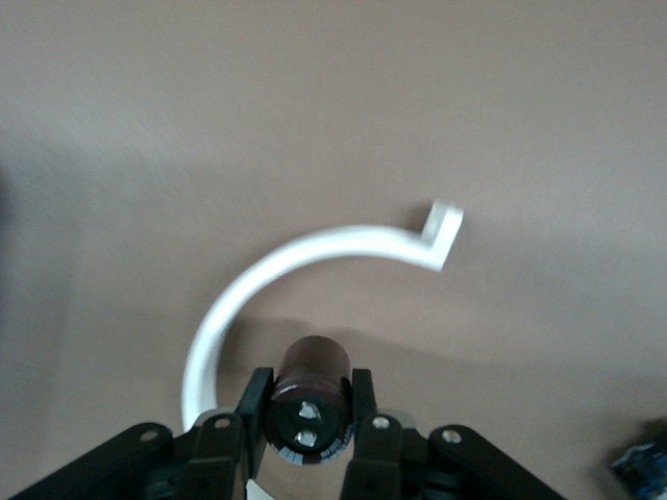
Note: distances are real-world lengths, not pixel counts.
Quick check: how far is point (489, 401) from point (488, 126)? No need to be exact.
about 5 inches
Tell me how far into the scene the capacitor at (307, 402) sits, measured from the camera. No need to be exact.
about 5 inches
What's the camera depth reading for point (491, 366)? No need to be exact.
about 8 inches
